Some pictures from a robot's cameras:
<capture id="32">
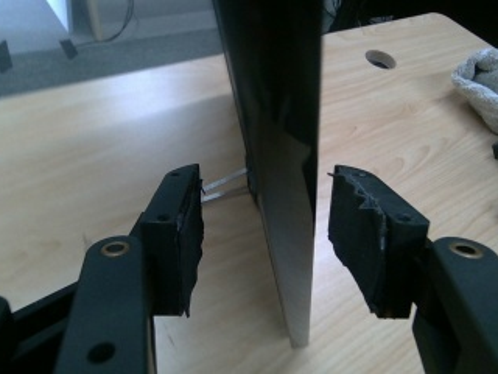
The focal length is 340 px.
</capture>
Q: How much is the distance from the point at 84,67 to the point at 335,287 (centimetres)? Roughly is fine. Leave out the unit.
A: 143
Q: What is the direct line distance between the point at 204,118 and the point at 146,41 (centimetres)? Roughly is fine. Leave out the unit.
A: 137
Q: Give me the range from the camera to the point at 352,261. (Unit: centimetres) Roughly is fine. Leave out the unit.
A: 9
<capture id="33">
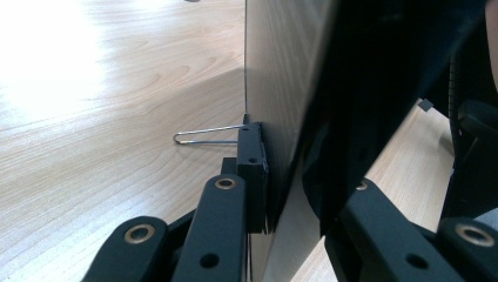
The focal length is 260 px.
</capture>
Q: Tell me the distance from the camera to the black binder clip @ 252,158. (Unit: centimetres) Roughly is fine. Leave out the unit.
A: 9
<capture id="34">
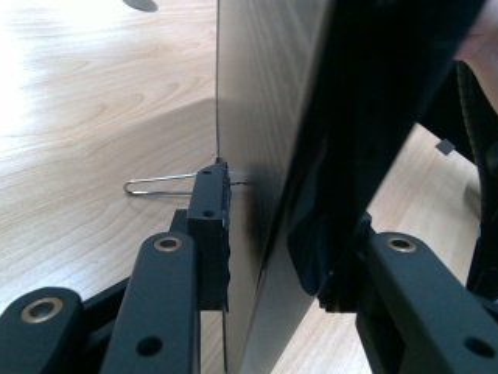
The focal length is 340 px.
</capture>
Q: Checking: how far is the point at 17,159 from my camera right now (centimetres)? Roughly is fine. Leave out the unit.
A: 23
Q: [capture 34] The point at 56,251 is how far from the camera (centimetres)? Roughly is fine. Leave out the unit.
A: 20
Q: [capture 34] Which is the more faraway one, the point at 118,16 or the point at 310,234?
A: point at 118,16
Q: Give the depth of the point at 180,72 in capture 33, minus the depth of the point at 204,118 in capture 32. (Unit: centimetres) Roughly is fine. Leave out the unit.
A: -7
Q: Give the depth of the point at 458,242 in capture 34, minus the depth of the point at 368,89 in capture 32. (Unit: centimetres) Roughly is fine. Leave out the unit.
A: -10
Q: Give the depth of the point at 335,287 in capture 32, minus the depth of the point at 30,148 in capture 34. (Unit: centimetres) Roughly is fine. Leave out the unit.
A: 5
